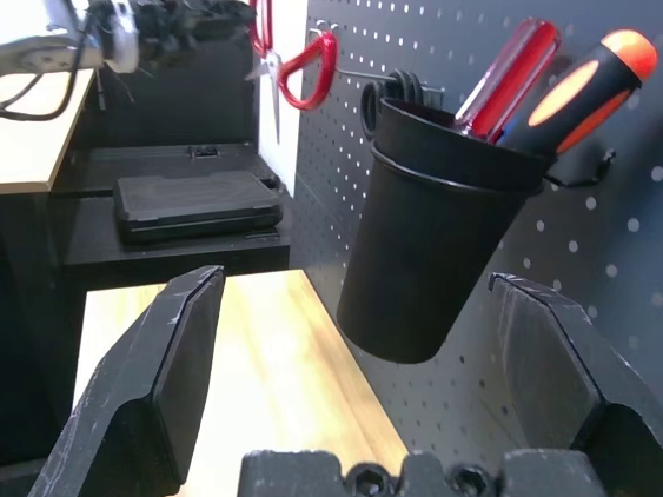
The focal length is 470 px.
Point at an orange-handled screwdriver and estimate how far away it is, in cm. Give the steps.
Pixel: (595, 86)
Endpoints: (560, 77), (602, 122)
Apparent span = √((602 - 560)² + (122 - 77)²) = 62 px
Real span ≈ 2.4 cm
Depth = focal length · real span / apparent span = 470 · 2.4 / 62 = 18.2 cm
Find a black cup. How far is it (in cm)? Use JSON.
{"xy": [438, 213], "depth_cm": 19.8}
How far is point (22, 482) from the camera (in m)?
0.90
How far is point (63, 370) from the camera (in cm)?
73.4
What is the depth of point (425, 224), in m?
0.20
